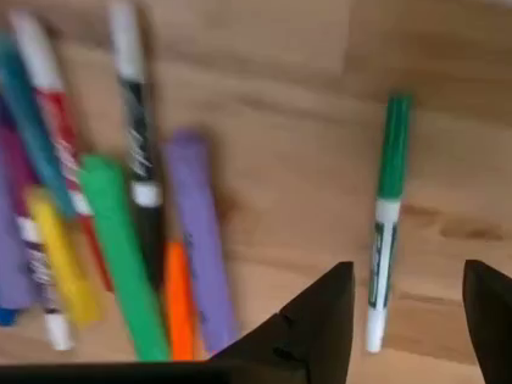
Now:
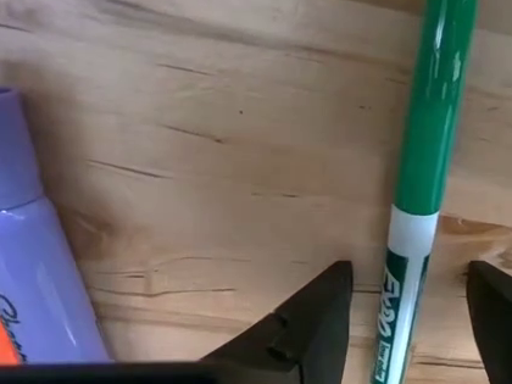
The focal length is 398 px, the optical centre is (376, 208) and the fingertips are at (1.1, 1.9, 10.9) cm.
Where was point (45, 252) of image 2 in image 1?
[206, 219]
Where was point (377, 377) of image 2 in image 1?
[371, 299]
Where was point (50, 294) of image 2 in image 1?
[208, 240]
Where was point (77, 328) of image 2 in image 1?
[217, 259]
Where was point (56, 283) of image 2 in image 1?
[211, 234]
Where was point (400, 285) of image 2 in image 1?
[381, 240]
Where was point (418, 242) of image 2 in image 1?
[390, 215]
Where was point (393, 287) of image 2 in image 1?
[378, 241]
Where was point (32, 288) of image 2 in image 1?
[200, 237]
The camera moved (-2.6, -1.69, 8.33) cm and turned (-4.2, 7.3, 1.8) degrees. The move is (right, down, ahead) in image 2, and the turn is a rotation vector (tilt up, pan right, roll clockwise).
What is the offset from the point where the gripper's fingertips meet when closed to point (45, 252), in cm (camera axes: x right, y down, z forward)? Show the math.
Match in image 1: (206, 219)
Lens distortion: small
Corrected for the turn = (206, 219) rotated by (4.2, -7.3, -1.8) degrees = (142, 196)
Parallax in x = 142 - 45 = 97 px
Pixels from centre = 142 - 376 = -234 px
Depth = (focal length * move right - pixels from centre * move ahead) / parallax = (398 * (-2.6) - (-234) * 8.33) / 97 = (-1034.8 - (-1949.22)) / 97 = 914.42 / 97 = 9.4 cm
Right of the camera = (x - centre x) * depth / focal length = (45 - 376) * 9.4 / 398 = -7.8 cm
Down from the camera = (y - centre y) * depth / focal length = (252 - 208) * 9.4 / 398 = 1.0 cm
Offset = (right, down, depth) - fingertips = (-7.8, 1.0, 9.4) - (1.1, 1.9, 10.9) = (-8.9, -0.9, -1.5) cm
Would closing now pinch that exact spot? no
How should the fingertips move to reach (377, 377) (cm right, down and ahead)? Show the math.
Match in image 1: (371, 299)
Lens distortion: small
Corrected for the turn = (371, 299) rotated by (4.2, -7.3, -1.8) degrees = (323, 270)
Parallax in y = 270 - 377 = -107 px
Pixels from centre = 270 - 208 = 62 px
Depth = (focal length * move down - pixels from centre * move ahead) / parallax = (398 * (-1.69) - 62 * 8.33) / (-107) = (-672.62 - 516.46) / (-107) = -1189.08 / (-107) = 11.1 cm
Right of the camera = (x - centre x) * depth / focal length = (377 - 376) * 11.1 / 398 = 0.0 cm
Down from the camera = (y - centre y) * depth / focal length = (377 - 208) * 11.1 / 398 = 4.7 cm
Offset = (right, down, depth) - fingertips = (0.0, 4.7, 11.1) - (1.1, 1.9, 10.9) = (-1.1, 2.8, 0.2) cm
Would closing now pinch that exact spot? no
